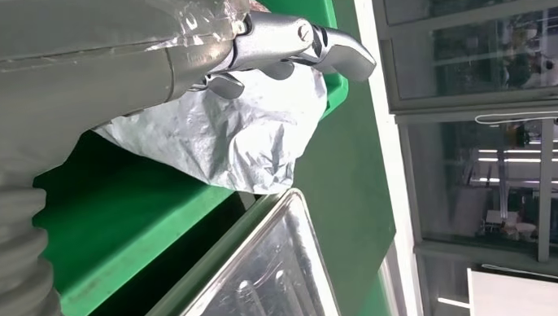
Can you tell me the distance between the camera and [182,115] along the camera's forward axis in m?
0.186

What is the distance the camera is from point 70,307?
0.452 feet

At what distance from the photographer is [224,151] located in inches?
7.34

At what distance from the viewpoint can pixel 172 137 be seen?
0.187 m

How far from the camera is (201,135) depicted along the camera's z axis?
0.188m
